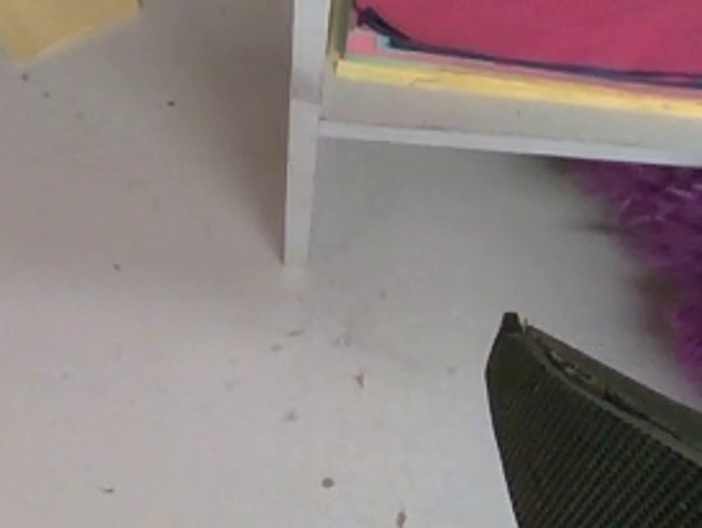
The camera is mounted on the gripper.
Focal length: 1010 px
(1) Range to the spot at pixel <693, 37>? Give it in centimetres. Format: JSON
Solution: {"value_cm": 36.9}
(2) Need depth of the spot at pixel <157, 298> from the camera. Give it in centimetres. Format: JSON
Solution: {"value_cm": 45.7}
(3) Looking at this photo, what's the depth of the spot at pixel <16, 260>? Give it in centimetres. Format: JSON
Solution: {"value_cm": 45.9}
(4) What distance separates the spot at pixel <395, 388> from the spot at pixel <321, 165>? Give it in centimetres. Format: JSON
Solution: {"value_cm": 11.5}
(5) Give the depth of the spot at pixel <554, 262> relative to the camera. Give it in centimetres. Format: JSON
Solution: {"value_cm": 47.9}
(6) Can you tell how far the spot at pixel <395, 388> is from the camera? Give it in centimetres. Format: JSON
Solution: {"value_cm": 44.8}
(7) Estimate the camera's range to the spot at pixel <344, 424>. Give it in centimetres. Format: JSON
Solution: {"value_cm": 44.0}
